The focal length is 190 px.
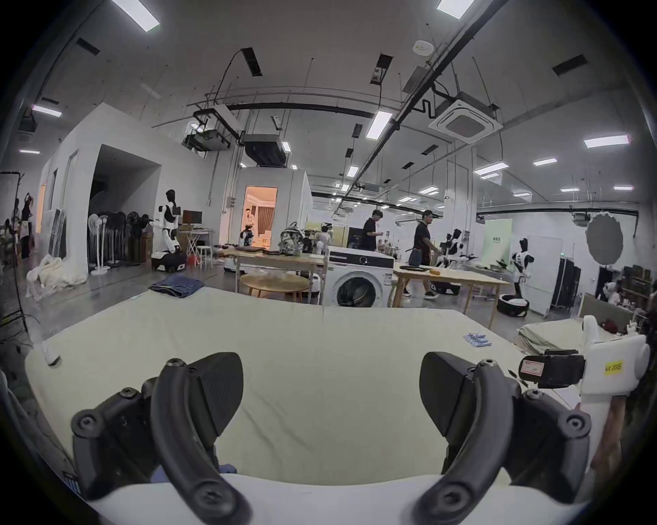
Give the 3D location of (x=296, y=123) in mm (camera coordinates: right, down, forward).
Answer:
(-1244, -5423, 6254)

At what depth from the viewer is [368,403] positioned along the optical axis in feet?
1.416

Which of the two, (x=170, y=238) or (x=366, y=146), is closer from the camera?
(x=170, y=238)

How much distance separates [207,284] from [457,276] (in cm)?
351.9

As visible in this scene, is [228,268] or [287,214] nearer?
[228,268]

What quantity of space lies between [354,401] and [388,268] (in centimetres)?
135.9

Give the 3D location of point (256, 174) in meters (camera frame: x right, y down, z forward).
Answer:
(-2.538, -3.111, 6.089)

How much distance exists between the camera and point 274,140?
15.064 ft

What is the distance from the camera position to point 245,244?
11.812ft

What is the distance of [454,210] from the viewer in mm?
5886

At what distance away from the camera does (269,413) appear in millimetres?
357

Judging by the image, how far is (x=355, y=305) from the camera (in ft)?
5.806

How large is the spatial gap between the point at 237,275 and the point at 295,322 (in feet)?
4.362

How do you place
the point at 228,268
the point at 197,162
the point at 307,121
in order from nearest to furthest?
1. the point at 228,268
2. the point at 197,162
3. the point at 307,121

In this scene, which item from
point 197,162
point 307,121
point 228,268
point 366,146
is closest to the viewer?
point 228,268

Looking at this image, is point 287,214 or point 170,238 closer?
point 170,238

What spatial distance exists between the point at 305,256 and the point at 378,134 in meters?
3.681

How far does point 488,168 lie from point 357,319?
18.745ft

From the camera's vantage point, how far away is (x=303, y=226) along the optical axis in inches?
311.58

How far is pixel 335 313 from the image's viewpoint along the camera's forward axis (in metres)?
1.040

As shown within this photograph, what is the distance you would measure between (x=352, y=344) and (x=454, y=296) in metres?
4.310

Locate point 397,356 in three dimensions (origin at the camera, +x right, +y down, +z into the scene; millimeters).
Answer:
(262, 358, 662)

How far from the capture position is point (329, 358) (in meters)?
0.628
